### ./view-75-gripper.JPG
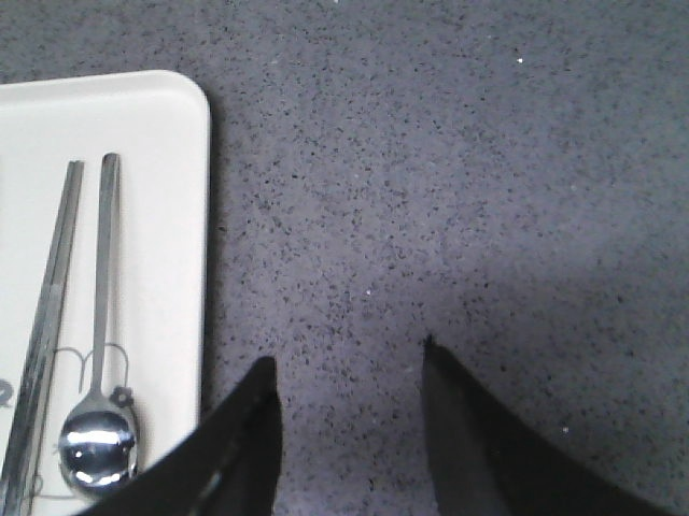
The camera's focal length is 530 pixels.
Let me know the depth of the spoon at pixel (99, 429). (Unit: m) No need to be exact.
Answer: 0.24m
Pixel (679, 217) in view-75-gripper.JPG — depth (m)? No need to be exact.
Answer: 0.27m
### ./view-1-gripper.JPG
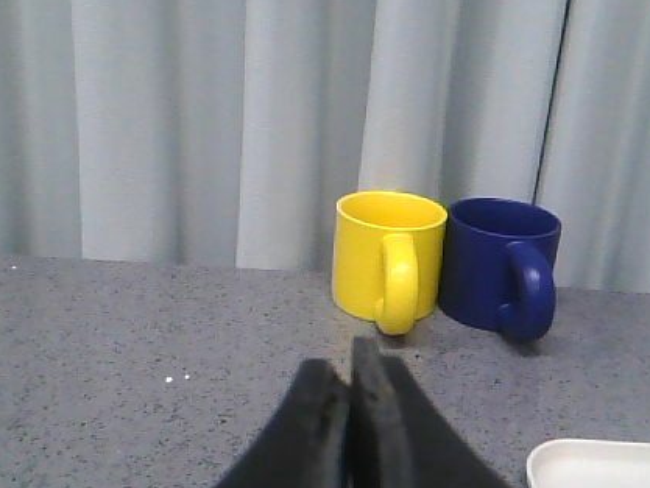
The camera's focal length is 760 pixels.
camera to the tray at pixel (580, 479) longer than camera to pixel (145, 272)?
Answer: No
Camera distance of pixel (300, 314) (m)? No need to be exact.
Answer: 0.61m
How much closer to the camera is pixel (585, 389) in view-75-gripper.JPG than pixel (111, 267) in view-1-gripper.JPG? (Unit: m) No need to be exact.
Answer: 0.43m
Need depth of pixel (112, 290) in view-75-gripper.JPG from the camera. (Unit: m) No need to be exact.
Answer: 0.28m
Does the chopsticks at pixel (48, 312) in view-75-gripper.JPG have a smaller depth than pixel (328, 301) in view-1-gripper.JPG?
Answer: Yes
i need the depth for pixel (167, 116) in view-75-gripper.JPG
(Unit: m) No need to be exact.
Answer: 0.31m
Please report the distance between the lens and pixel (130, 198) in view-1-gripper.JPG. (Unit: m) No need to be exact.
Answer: 0.67m
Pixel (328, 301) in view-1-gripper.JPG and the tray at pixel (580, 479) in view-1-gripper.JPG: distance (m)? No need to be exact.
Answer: 0.26m
